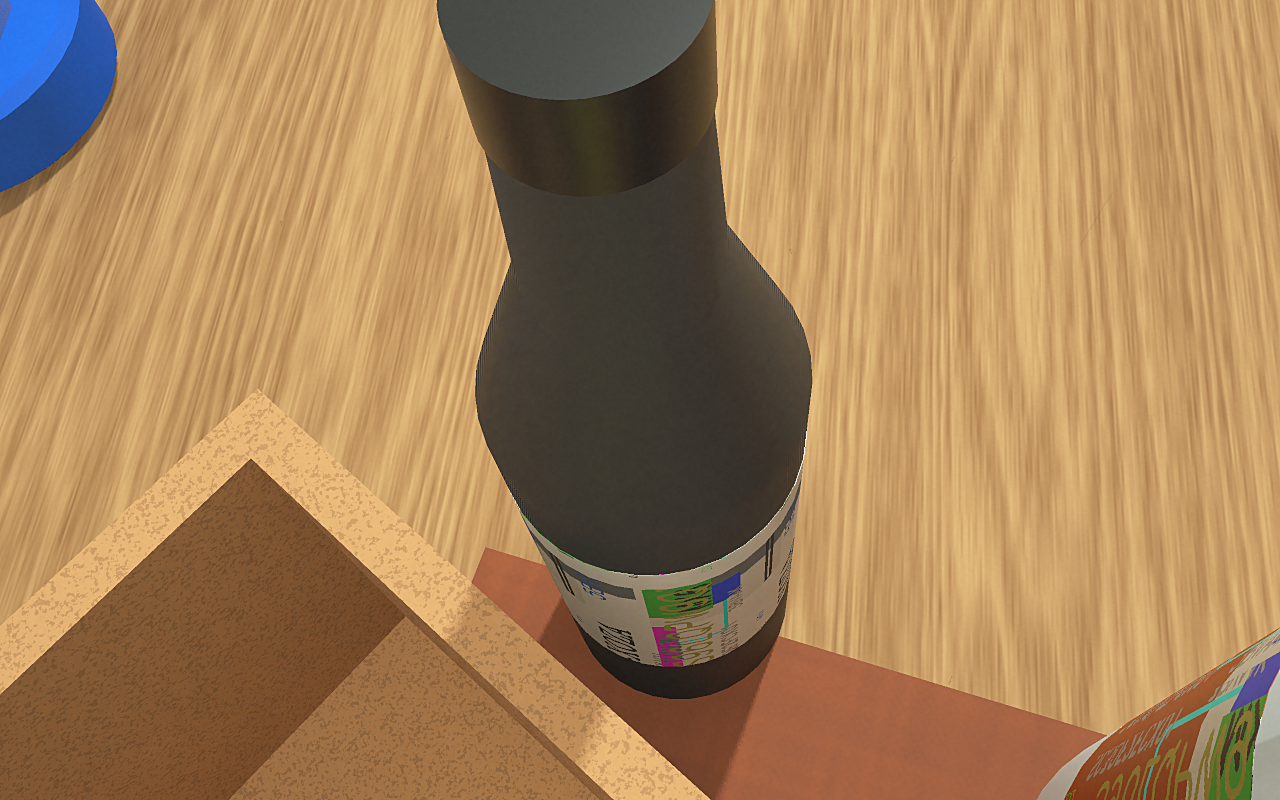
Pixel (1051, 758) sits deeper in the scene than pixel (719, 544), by 10 centimeters.
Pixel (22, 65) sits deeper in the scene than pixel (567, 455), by 21 centimeters.
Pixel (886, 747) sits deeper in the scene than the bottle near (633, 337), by 15 centimeters.
